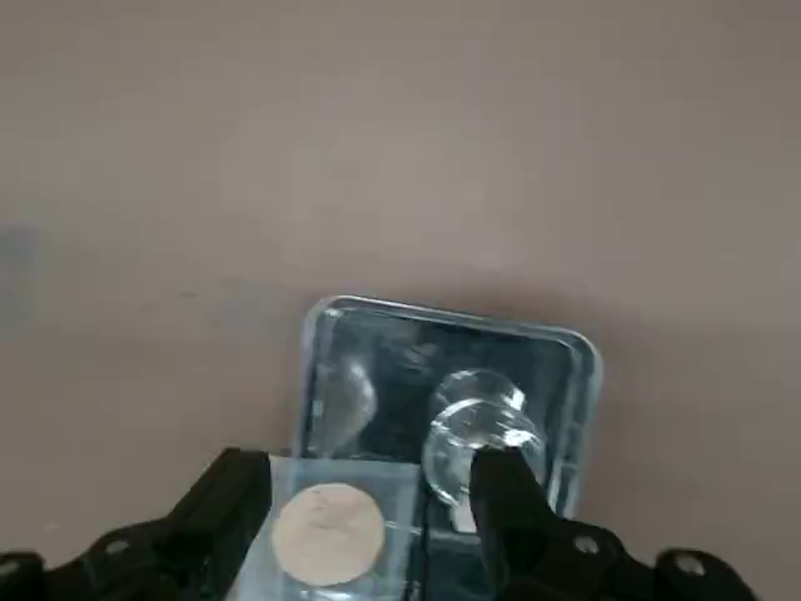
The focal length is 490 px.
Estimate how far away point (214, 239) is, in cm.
36.2
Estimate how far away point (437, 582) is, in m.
0.372
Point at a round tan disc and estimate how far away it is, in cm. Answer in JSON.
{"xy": [327, 537], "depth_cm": 35.8}
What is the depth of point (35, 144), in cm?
37.0
